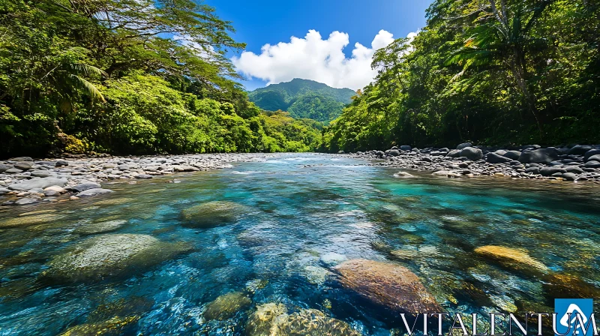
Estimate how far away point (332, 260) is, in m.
2.18
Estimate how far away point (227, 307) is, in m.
1.53
